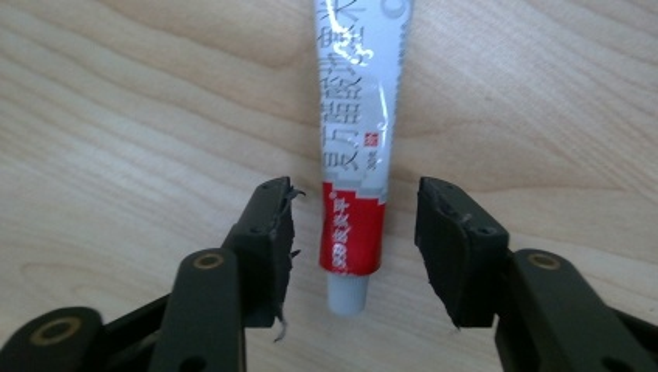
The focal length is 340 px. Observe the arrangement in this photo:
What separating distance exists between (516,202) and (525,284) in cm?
6.2

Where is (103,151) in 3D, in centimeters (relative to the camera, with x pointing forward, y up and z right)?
(11.6, 1.2, -7.8)

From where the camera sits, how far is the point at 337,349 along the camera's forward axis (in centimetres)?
14.1

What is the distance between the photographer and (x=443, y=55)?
0.330ft

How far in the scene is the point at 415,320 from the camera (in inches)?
5.26

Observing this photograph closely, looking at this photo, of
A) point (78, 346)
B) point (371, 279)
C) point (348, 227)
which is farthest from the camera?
point (371, 279)

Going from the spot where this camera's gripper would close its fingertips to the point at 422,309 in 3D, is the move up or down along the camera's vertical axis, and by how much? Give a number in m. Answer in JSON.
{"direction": "down", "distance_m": 0.042}

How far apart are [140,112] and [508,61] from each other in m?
0.117

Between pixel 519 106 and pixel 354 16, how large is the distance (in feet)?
0.193

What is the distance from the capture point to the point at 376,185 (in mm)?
97

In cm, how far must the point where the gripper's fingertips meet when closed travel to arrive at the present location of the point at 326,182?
1.8

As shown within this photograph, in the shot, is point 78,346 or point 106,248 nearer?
point 78,346

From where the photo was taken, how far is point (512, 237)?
12.0cm

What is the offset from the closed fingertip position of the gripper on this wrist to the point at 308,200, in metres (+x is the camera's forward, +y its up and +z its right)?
(0.006, 0.001, -0.016)

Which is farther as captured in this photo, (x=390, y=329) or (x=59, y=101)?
(x=390, y=329)

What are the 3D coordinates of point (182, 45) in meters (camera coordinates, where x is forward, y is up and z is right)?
(0.103, 0.043, -0.045)

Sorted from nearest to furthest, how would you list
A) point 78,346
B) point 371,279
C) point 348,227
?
1. point 78,346
2. point 348,227
3. point 371,279

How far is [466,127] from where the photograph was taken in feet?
0.353

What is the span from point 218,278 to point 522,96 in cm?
10.1

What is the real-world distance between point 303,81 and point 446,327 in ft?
0.357

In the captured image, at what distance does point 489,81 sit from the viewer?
10.3 cm

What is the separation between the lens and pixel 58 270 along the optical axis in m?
0.134

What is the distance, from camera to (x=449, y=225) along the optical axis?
0.076 m

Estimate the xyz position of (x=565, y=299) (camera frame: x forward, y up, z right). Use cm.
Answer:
(5.7, -2.0, 4.1)

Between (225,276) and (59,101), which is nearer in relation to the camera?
(225,276)

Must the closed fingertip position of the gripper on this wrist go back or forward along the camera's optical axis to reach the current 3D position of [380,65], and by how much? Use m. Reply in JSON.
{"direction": "back", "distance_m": 0.023}

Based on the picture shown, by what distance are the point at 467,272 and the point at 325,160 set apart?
0.047 meters
